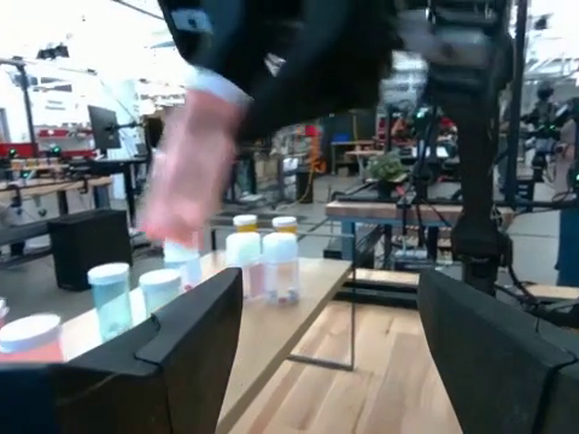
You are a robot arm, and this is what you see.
1. How far does the spot at pixel <284, 350> lie from the point of view of this shot (centimetres)?
Approx. 29.1 cm.
2. Next, the distance between the spot at pixel <361, 400> and the spot at pixel <284, 350>. In centimetres, please.
Approx. 20.9 cm.
3. How far is the spot at pixel <398, 248> located from the spot at pixel <21, 280> (centimetres)?
Approx. 294.6 cm.
4. What's the 3D distance the spot at pixel <103, 75> to the spot at pixel <278, 322> (centimetres)?
Approx. 545.6 cm.
5. Tell me which of the spot at pixel <361, 400> and the spot at pixel <278, 322> is more distant from the lens.
The spot at pixel <361, 400>.
6. Depth reading at the spot at pixel <21, 280> (centimetres)?
Approx. 314.3 cm.
7. Which of the two, the spot at pixel <59, 417> or the spot at pixel <103, 75>, is further from the camera?
The spot at pixel <103, 75>.
8. Estimate the distance from the camera to the spot at pixel <398, 248>. In centimetres, please.
Approx. 277.0 cm.
